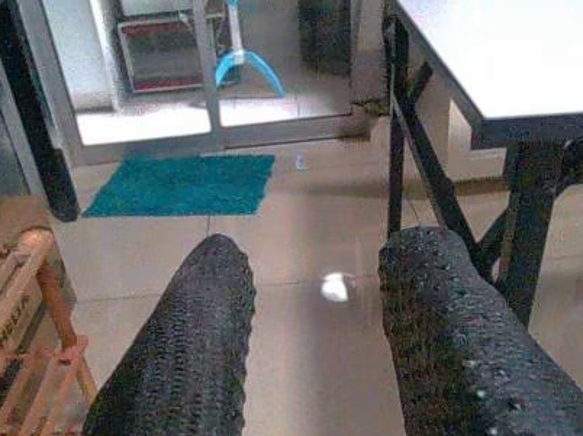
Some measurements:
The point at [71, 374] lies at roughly 31.1 inches from the camera.
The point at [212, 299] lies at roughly 3.0 inches from the camera.
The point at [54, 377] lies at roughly 31.2 inches from the camera.
